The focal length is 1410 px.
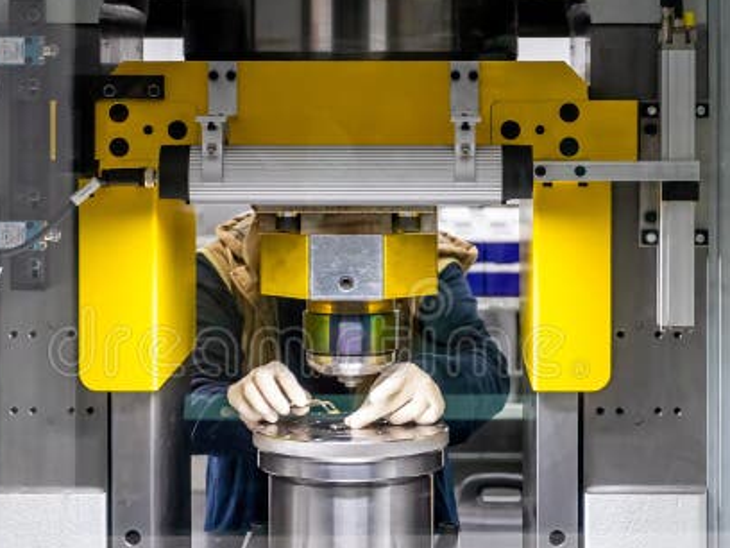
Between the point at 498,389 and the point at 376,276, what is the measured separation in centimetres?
20

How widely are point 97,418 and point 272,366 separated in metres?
0.22

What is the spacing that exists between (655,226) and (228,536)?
621 millimetres

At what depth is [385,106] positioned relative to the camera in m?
1.66

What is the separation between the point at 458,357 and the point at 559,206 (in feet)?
0.69

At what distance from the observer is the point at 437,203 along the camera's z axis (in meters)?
1.62

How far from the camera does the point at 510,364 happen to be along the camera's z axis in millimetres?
1690

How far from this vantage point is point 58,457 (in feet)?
5.53

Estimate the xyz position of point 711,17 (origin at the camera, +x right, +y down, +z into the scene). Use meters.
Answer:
(0.39, -0.29, 1.62)

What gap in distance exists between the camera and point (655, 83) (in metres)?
1.65

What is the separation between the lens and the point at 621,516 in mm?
1691

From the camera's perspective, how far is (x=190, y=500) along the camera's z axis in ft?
5.47

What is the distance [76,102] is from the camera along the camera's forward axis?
5.44 feet

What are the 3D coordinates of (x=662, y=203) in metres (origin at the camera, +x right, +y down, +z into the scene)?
(0.34, -0.08, 1.65)

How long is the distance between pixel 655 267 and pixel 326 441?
1.43 feet

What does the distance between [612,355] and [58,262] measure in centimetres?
67

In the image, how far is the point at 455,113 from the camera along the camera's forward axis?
1.66 m

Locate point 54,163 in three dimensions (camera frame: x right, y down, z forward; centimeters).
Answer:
(-36, -13, 165)
